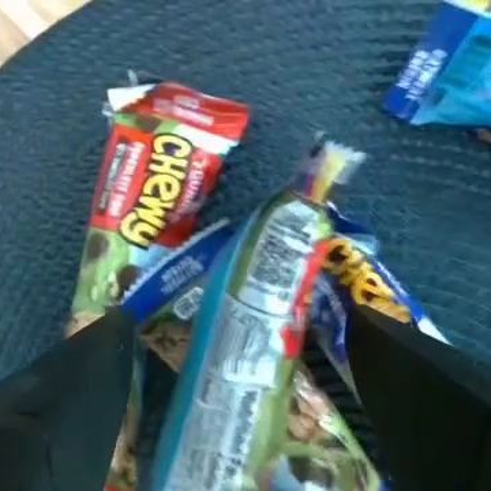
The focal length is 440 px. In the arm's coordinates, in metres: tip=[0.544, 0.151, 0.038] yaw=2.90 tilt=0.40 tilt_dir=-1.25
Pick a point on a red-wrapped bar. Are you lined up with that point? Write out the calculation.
Red-wrapped bar: pixel (152, 184)
Spot straight below the gripper: (242, 322)
Gap right in the image ≈ -0.028 m
Gap up in the image ≈ 0.036 m
Image right, in the arm's axes = (cos(yaw), sin(yaw)) = (cos(2.90), sin(2.90)) = (-0.971, 0.239)
Image up, in the arm's axes = (-sin(yaw), cos(yaw)) = (-0.239, -0.971)
Move = gap right * image right + gap up * image up = -0.028 * (-0.971, 0.239) + 0.036 * (-0.239, -0.971) = (0.019, -0.042) m
Goal = tip + move = (0.544, 0.151) + (0.019, -0.042) = (0.563, 0.109) m
Length of the move = sqrt(0.019^2 + (-0.042)^2) = 0.046 m
Lined up (within 0.02 m)? 0.046 >= 0.02, so no
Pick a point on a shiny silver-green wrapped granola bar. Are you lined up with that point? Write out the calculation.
Shiny silver-green wrapped granola bar: pixel (272, 307)
Spot straight below the gripper: (242, 322)
Gap right in the image ≈ 0.008 m
Gap up in the image ≈ 0.006 m
Image right, in the arm's axes = (cos(yaw), sin(yaw)) = (cos(2.90), sin(2.90)) = (-0.971, 0.239)
Image up, in the arm's axes = (-sin(yaw), cos(yaw)) = (-0.239, -0.971)
Move = gap right * image right + gap up * image up = 0.008 * (-0.971, 0.239) + 0.006 * (-0.239, -0.971) = (-0.009, -0.004) m
Goal = tip + move = (0.544, 0.151) + (-0.009, -0.004) = (0.535, 0.147) m
Length of the move = sqrt((-0.009)^2 + (-0.004)^2) = 0.010 m
Lined up (within 0.02 m)? 0.010 < 0.02, so yes
